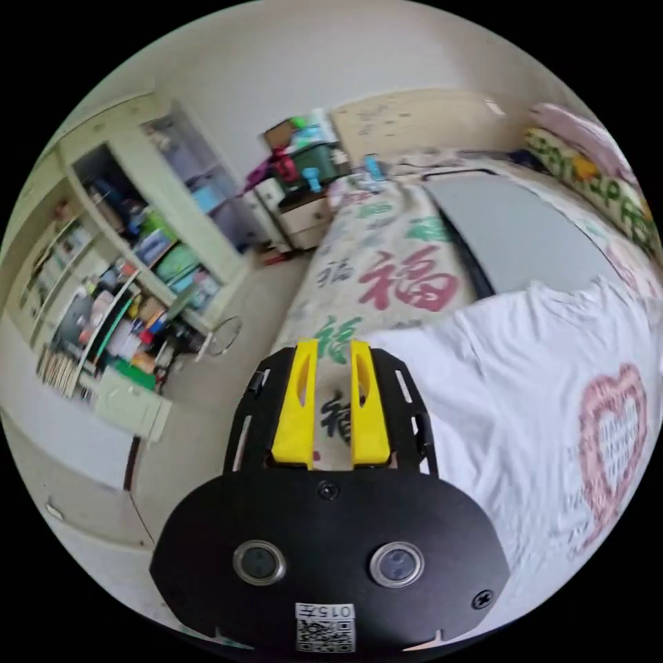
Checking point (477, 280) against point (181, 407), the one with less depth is point (477, 280).
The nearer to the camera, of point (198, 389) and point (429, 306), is point (429, 306).
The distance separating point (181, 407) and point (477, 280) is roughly 3.13m.
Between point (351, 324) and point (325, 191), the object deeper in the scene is point (325, 191).
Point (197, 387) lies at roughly 2.09m from the camera.
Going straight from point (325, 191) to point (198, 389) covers 2.78m.
